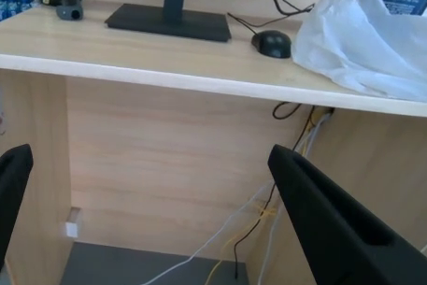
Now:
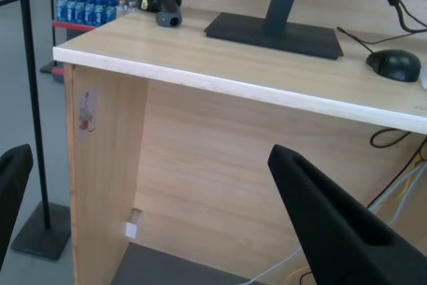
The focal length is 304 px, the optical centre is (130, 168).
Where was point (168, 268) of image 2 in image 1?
[114, 260]
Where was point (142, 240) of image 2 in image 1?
[85, 238]
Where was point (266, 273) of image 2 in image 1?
[204, 247]
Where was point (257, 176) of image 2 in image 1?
[184, 158]
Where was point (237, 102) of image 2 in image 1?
[154, 90]
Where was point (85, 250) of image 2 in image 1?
[20, 258]
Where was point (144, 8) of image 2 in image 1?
[46, 3]
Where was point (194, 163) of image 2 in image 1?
[124, 153]
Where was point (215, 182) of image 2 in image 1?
[146, 170]
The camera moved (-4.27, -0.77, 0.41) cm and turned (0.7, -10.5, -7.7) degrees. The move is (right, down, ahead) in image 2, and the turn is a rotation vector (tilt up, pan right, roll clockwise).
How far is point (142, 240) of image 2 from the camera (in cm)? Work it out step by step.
Same point in image 1: (85, 238)
Lens distortion: small
Corrected for the turn = (85, 238) rotated by (-0.7, 10.5, 7.7) degrees = (132, 238)
Disparity in x = 132 - 142 = -10 px
Pixels from centre = 132 - 130 = 2 px
Depth = (focal length * move right - pixels from centre * move ahead) / disparity = (304 * (-4.27) - 2 * 0.41) / (-10) = (-1298.08 - 0.82) / (-10) = -1298.9 / (-10) = 129.9 cm
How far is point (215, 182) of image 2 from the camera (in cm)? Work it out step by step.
Same point in image 1: (146, 170)
Lens distortion: small
Corrected for the turn = (146, 170) rotated by (-0.7, 10.5, 7.7) degrees = (202, 180)
Disparity in x = 202 - 215 = -13 px
Pixels from centre = 202 - 130 = 72 px
Depth = (focal length * move right - pixels from centre * move ahead) / disparity = (304 * (-4.27) - 72 * 0.41) / (-13) = (-1298.08 - 29.52) / (-13) = -1327.6 / (-13) = 102.1 cm
